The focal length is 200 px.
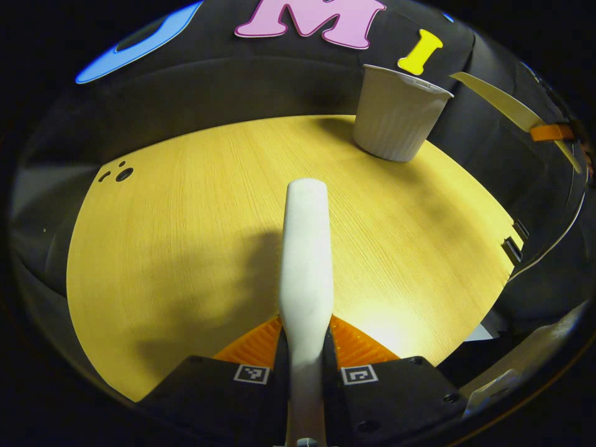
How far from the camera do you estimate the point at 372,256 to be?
0.753ft

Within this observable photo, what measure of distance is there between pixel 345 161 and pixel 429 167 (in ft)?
0.785

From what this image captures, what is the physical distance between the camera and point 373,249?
23.6 centimetres

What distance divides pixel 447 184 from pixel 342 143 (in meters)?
0.272

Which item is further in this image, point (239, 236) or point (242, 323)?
point (239, 236)

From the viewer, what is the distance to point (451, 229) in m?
0.274

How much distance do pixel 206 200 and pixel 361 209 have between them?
0.224m

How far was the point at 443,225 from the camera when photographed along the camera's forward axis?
0.278 meters

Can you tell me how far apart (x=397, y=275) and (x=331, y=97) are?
49.4 centimetres

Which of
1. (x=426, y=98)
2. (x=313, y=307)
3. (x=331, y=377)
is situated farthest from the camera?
(x=426, y=98)

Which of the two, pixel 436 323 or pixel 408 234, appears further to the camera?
pixel 408 234

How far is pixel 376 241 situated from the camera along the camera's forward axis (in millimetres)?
244

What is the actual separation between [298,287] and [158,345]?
0.186 meters

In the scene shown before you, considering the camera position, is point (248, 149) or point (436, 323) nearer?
point (436, 323)

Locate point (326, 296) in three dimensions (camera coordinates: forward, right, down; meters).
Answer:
(0.110, 0.017, 0.049)

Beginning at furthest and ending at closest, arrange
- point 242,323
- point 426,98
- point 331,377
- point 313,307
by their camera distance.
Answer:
point 426,98 > point 242,323 > point 313,307 > point 331,377

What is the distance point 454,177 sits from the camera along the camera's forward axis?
0.395m

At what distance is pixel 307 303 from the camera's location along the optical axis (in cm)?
10.5

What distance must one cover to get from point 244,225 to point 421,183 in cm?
35.0

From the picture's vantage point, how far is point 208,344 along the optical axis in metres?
0.148

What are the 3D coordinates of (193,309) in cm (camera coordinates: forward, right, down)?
(16.9, -11.1, 10.1)

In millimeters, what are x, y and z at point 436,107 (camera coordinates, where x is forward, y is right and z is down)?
(235, 249, -245)

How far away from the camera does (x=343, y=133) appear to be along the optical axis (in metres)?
0.434
